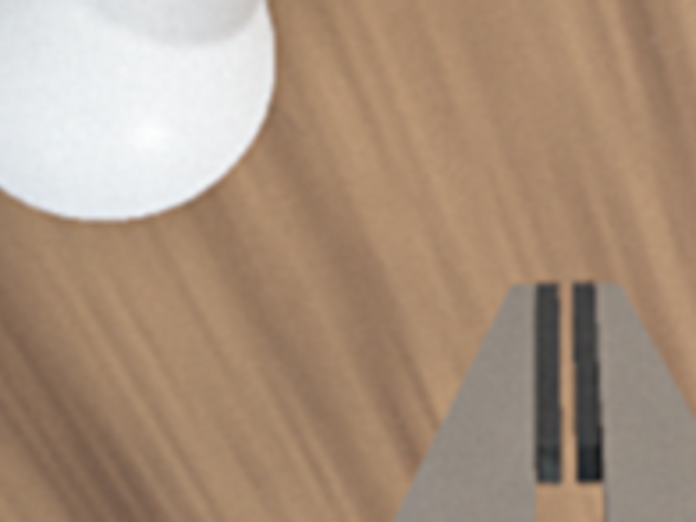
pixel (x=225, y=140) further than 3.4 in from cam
yes
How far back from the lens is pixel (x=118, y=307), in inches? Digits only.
6.4
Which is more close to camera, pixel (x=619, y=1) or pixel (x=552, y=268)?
pixel (x=619, y=1)
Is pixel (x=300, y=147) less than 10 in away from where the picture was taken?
yes
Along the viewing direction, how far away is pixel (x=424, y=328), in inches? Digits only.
6.1
